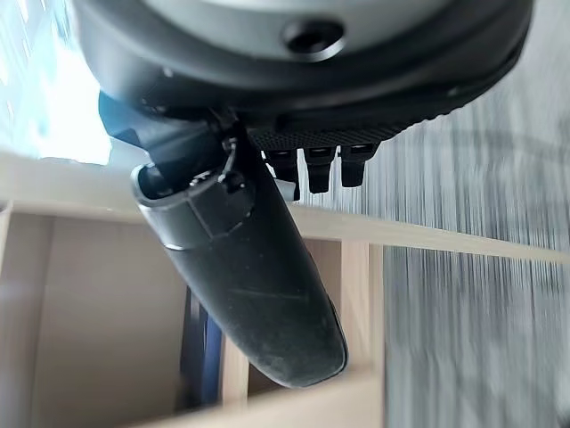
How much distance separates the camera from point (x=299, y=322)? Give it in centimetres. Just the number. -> 7.7
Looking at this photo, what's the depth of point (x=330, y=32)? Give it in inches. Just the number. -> 1.7
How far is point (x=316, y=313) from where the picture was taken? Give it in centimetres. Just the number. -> 7.9
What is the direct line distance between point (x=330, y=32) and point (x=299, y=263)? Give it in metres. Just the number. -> 0.052
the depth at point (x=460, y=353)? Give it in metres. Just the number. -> 0.608
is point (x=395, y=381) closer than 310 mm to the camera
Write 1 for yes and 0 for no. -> 0
